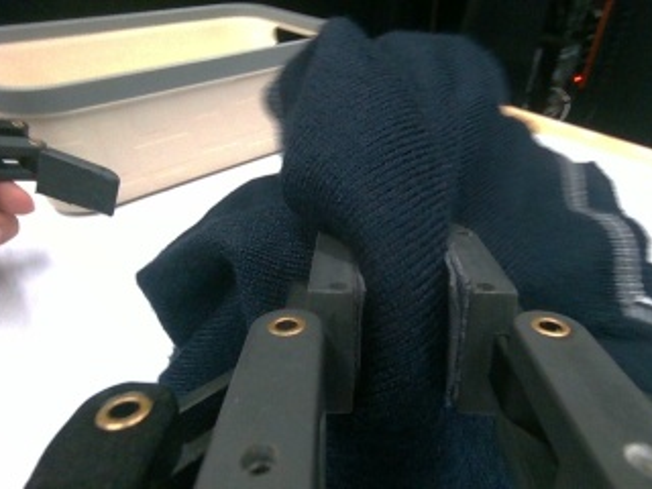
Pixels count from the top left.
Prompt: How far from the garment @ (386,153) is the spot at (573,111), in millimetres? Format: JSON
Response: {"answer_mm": 1947}

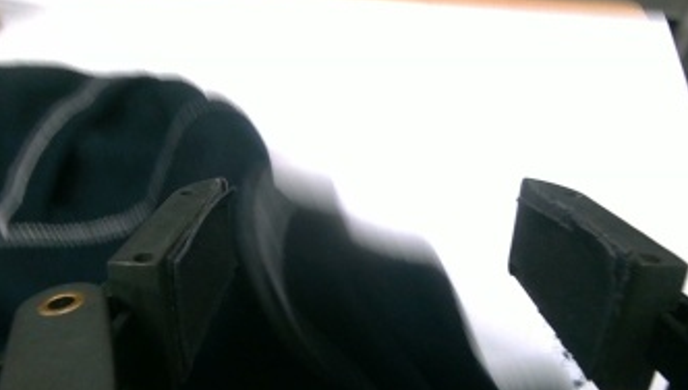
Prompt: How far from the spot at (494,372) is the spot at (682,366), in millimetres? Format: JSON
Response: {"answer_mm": 121}

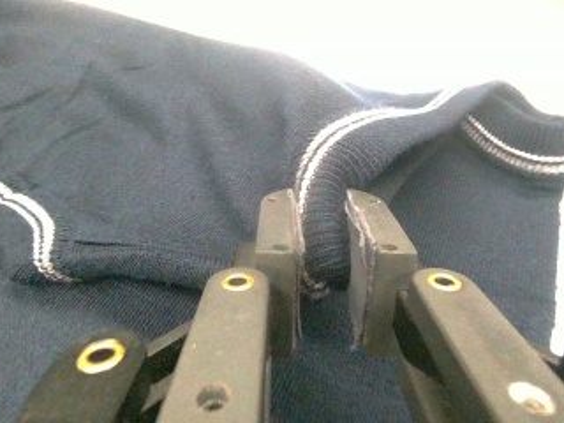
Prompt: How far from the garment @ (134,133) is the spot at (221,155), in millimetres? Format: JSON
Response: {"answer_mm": 55}

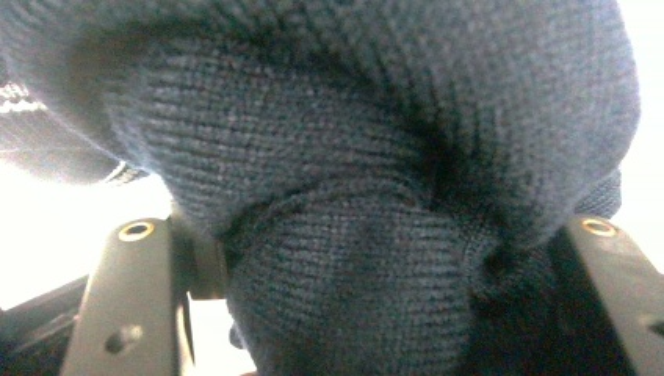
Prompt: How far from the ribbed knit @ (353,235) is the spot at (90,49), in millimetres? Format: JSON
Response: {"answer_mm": 58}

